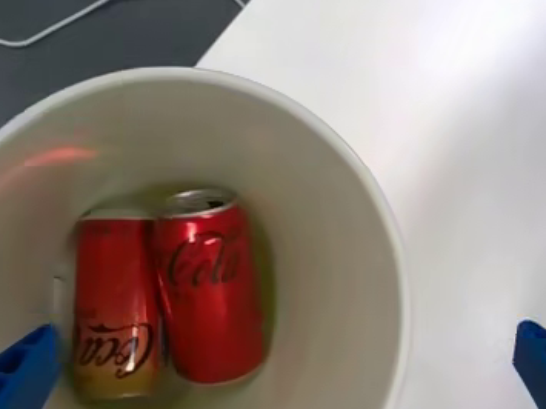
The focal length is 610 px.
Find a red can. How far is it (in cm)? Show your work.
Pixel: (209, 286)
Edges: (195, 191), (223, 382)
Size in the image = sqrt((223 - 195)**2 + (382 - 191)**2) = 193 px
True size ~ 11.9 cm
Distance = focal length * true size / size in the image = 610 * 11.9 / 193 = 37.6 cm
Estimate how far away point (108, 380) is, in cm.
36.9
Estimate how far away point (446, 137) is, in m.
0.571
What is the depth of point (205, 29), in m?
1.345
